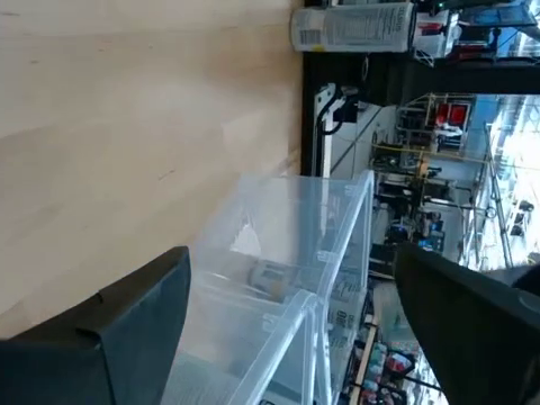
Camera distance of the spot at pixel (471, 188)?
Roughly 4780 millimeters.
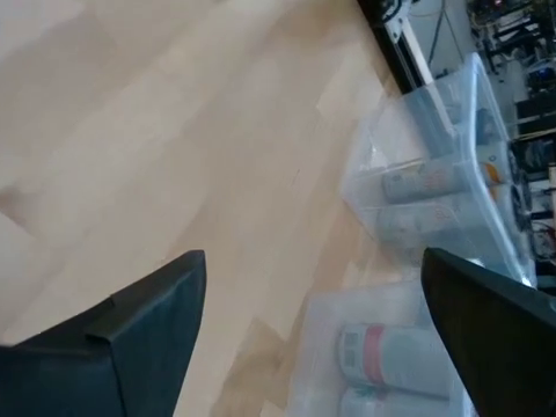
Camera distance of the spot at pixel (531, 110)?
Roughly 3814 millimeters.
